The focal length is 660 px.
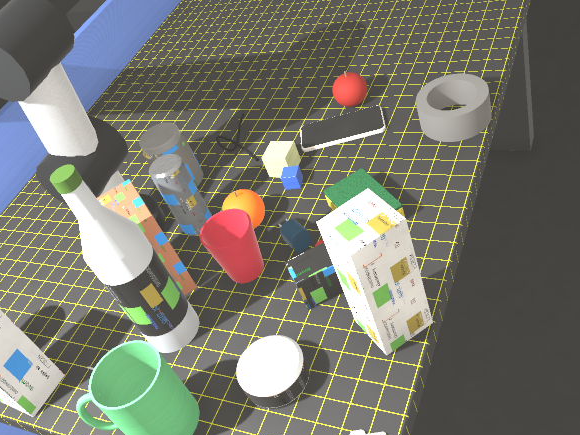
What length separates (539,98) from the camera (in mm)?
2388

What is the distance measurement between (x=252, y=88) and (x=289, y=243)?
0.468m

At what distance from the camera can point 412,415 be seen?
74.4cm

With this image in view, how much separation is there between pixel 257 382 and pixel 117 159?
1.380ft

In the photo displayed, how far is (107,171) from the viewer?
38.36 inches

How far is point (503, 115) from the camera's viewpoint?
2147 mm

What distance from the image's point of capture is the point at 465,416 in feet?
5.409

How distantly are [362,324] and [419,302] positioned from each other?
0.082 metres

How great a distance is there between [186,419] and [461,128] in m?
0.578

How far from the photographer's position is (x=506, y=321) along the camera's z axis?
5.905ft

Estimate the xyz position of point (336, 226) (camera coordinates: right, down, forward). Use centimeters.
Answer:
(4.9, 1.0, 69.9)

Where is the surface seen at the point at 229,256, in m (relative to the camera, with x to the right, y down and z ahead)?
(-0.082, 0.053, 0.890)

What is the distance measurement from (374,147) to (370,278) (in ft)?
1.345

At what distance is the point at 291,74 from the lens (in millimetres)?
1297

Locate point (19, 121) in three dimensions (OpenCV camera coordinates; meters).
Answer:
(-0.534, -0.190, 1.288)

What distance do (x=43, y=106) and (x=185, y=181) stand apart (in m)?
0.225

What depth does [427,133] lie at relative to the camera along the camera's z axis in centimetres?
104.0

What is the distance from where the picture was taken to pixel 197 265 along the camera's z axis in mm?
998
